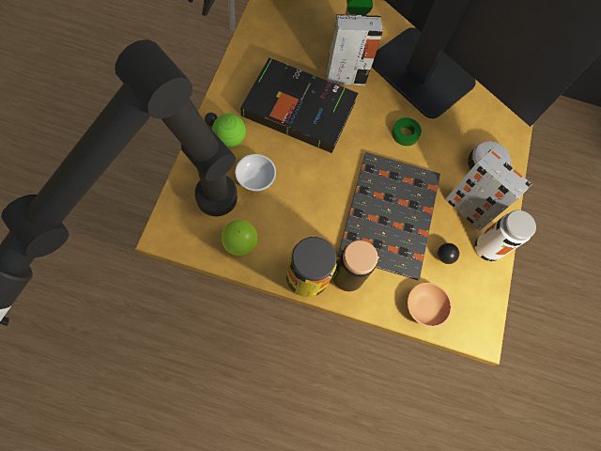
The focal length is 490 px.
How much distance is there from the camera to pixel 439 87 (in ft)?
3.723

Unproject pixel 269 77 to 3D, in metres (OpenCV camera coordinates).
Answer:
(-0.070, -0.327, 1.081)

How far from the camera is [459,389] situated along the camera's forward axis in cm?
182.3

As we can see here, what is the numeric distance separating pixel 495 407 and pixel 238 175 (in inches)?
55.36

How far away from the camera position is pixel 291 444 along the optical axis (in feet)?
5.609

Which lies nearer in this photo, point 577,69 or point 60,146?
point 577,69

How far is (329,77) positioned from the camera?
3.620 feet

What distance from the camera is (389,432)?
68.88 inches

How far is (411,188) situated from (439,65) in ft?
1.114

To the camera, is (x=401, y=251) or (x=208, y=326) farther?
(x=208, y=326)

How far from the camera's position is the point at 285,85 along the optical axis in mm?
1076

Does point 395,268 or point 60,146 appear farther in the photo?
point 60,146

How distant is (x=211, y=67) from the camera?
225.6 centimetres

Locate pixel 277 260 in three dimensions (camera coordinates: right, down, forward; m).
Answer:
(-0.045, 0.069, 0.964)

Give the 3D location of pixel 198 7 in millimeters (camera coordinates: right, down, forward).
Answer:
(-495, -1057, 2374)

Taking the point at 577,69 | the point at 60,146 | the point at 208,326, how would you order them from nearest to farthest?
the point at 577,69
the point at 208,326
the point at 60,146

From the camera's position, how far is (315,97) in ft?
3.516

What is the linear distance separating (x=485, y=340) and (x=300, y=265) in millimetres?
403

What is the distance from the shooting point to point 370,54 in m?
1.037

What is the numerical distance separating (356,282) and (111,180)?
146.3 cm

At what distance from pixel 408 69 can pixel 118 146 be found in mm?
755

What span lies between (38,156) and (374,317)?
1705 millimetres

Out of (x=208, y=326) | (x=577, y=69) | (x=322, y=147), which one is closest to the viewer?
(x=577, y=69)
